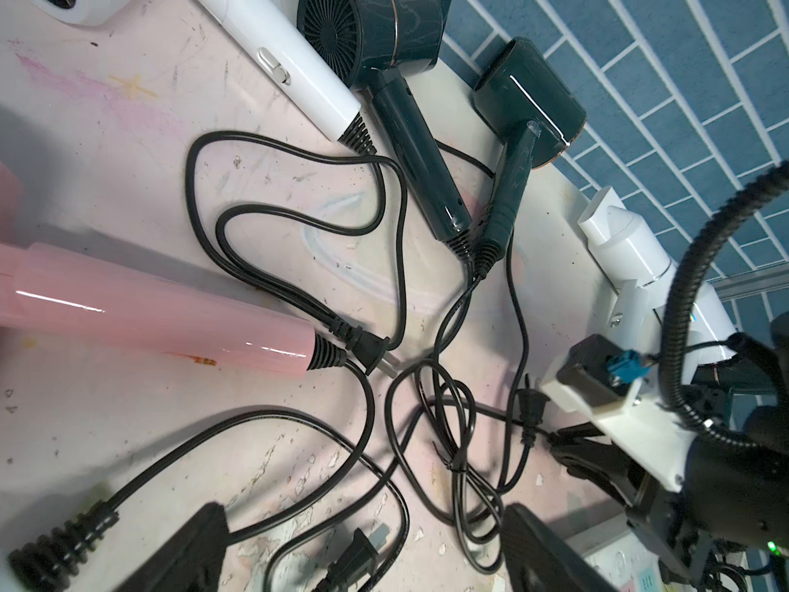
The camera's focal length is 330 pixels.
How far is the plug near (x=358, y=558) in front of your fingers, counting only the direction they point in centimeters? Digits only.
Answer: 4.3
What left/right and up/down correction puts the plug near (x=358, y=558) dead ahead of the jaws in centimeters? Digits only. Positive means right and up.
Answer: [-0.4, -10.2]
